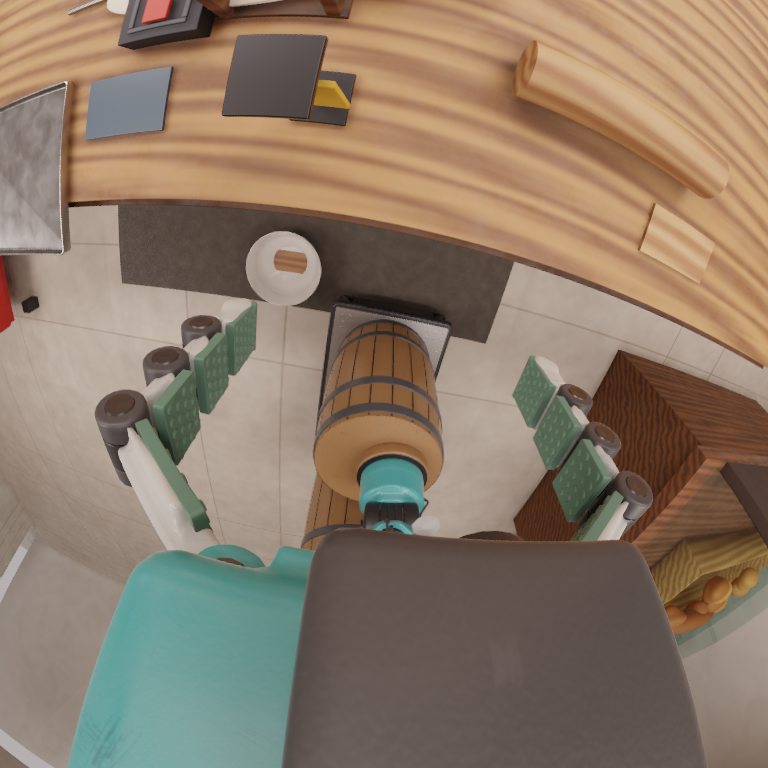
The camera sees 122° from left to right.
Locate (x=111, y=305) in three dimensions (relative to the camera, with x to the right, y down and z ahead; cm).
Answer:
(-142.8, -41.1, 148.5)

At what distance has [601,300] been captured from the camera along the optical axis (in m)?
1.435

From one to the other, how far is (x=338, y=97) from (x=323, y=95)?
0.015m

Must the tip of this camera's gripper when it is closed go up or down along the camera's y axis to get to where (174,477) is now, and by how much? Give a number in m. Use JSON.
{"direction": "down", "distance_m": 0.033}

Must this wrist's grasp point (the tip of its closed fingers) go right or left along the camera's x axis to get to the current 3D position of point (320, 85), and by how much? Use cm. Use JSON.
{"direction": "left", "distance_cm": 6.0}

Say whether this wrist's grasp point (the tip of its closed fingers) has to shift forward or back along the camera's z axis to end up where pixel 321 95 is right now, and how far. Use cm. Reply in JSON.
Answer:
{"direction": "forward", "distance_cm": 12.6}

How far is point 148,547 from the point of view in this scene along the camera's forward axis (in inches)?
114.32

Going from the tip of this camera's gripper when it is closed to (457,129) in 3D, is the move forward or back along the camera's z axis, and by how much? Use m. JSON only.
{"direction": "forward", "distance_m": 0.255}

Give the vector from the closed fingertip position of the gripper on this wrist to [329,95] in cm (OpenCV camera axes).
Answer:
(-5.7, -26.8, 12.3)

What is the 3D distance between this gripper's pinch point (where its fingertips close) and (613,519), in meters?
0.104

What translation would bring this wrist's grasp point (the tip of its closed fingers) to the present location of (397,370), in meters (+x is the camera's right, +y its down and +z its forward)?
(0.035, -0.025, 0.894)

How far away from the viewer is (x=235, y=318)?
4.79 inches

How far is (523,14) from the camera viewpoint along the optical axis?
28.7 cm

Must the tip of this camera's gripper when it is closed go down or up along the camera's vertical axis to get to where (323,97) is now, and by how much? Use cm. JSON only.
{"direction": "up", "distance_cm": 27.8}

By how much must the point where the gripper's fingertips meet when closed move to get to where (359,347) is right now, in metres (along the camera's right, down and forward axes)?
(-0.084, -0.105, 1.025)

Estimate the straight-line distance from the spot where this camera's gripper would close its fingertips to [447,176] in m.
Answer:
0.413

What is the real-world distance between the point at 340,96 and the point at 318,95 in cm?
2.3

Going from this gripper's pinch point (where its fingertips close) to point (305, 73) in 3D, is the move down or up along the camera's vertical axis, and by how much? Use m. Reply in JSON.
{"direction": "up", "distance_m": 0.236}

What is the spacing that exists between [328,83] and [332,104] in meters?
0.098

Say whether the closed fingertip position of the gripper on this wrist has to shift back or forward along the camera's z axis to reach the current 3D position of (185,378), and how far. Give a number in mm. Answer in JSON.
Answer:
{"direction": "back", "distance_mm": 60}
